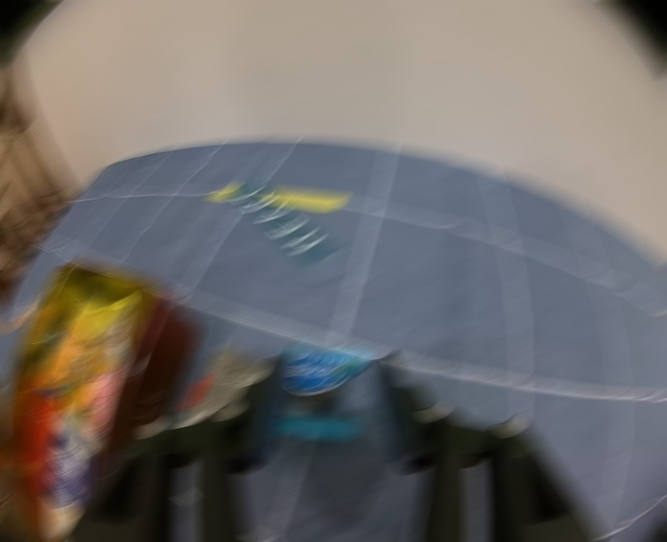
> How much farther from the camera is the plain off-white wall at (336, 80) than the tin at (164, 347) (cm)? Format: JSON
{"value_cm": 12.0}
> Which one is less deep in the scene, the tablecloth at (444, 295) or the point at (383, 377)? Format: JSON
{"value": "point at (383, 377)"}
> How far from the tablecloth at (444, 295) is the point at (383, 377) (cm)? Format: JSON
{"value_cm": 9.1}
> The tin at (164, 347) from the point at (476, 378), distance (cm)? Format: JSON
{"value_cm": 18.3}
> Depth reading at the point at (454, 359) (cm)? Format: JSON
{"value_cm": 13.9}
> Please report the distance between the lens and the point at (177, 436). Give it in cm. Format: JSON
{"value_cm": 5.6}
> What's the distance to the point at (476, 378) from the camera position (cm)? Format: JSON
{"value_cm": 13.0}
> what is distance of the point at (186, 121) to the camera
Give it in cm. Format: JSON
{"value_cm": 32.6}
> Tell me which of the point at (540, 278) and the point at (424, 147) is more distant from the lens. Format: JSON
{"value": "point at (424, 147)"}
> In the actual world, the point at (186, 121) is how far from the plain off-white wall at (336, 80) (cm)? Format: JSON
{"value_cm": 25.1}
